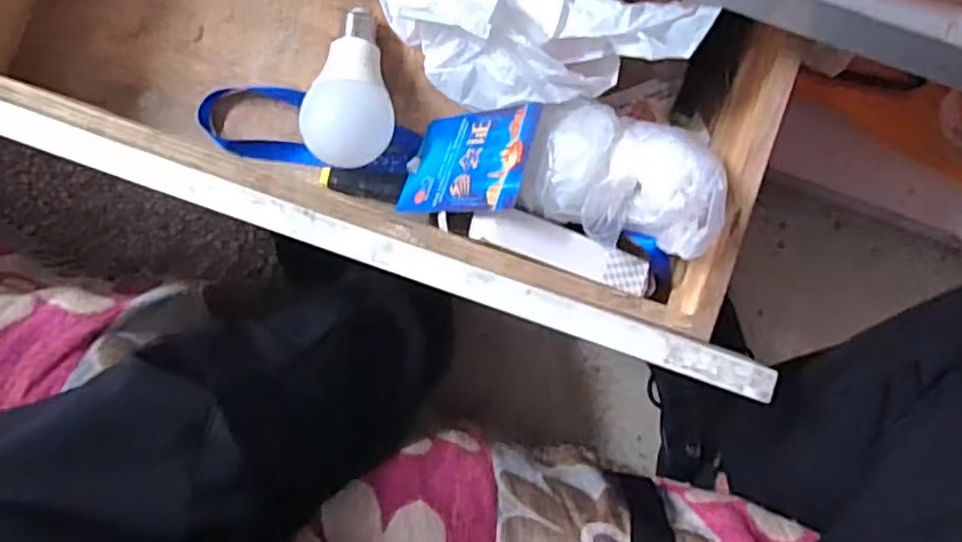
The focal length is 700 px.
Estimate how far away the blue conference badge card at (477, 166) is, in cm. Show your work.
Edge pixels: (396, 209), (541, 106)
Physical size ≈ 10.7 cm
Apparent size = √((541 − 396)² + (209 − 106)²) = 178 px
Distance from the camera = focal length × physical size ÷ apparent size = 700 × 10.7 ÷ 178 = 42.1 cm
